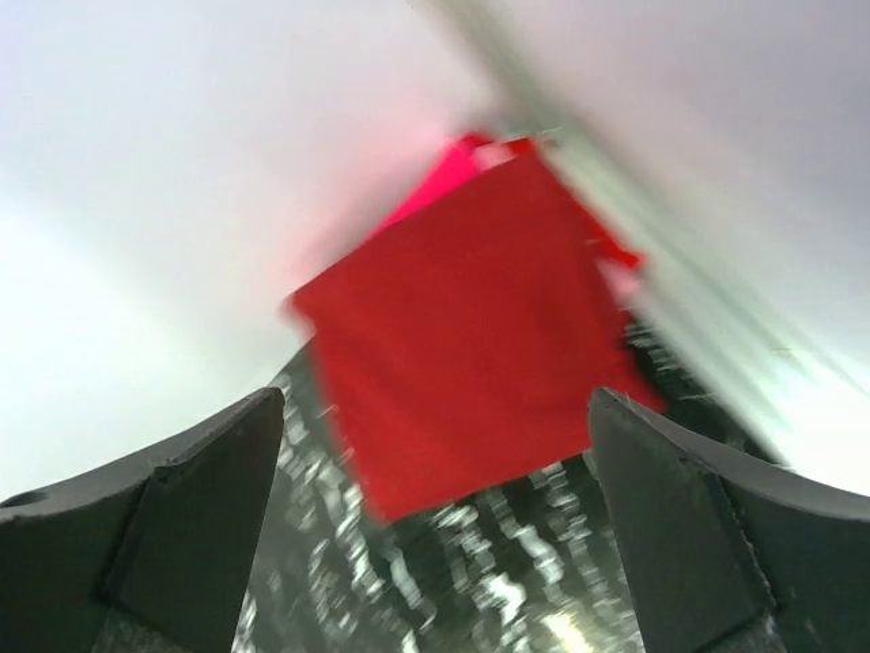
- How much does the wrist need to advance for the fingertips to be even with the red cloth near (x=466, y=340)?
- 0.189 metres
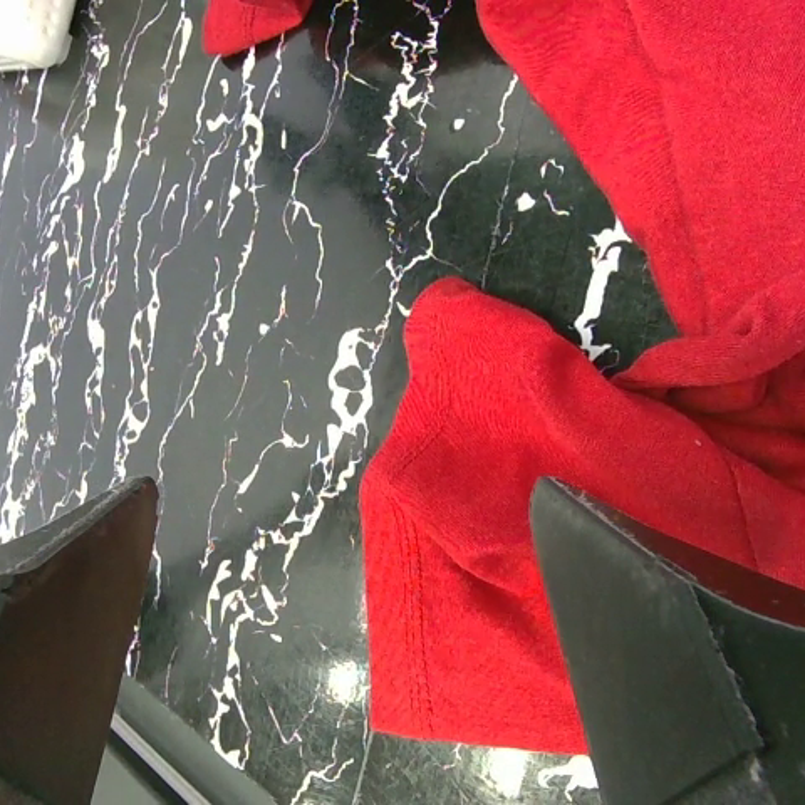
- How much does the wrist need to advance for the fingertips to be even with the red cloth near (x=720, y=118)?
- 0.083 metres
